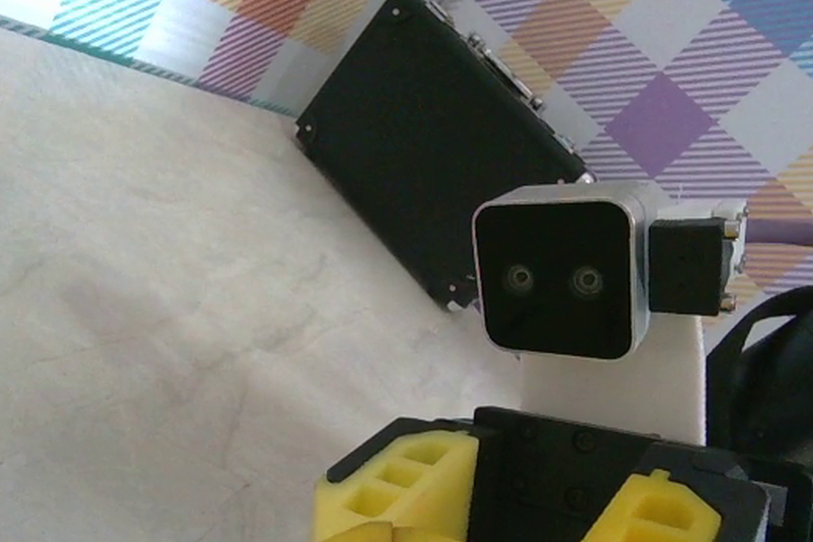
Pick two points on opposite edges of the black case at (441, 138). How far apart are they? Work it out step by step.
True span ≈ 22.1 cm
Edges: (362, 217), (508, 72)
Apparent span = sqrt((508 - 362)^2 + (217 - 72)^2) = 206 px
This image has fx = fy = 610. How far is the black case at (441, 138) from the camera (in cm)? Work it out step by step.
Distance from the camera = focal length * true span / apparent span = 610 * 22.1 / 206 = 65.4 cm
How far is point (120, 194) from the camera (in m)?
0.441
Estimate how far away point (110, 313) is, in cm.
35.9
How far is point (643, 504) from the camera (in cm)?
12.1
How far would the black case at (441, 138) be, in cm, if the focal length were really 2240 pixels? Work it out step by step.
Distance from the camera = focal length * true span / apparent span = 2240 * 22.1 / 206 = 240.3 cm
